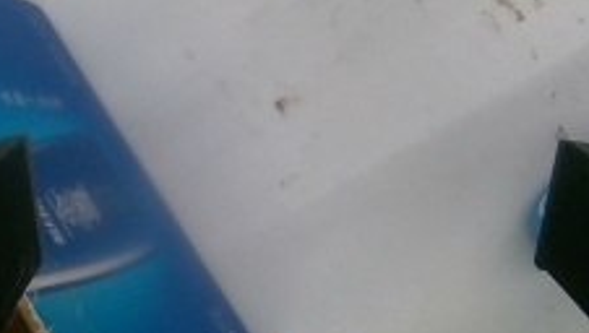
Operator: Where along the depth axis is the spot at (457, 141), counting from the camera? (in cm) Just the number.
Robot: 30.6
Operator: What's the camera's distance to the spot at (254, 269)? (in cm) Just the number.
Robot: 31.6
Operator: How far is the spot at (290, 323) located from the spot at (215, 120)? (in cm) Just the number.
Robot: 12.0
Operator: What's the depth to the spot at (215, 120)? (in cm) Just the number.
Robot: 31.0
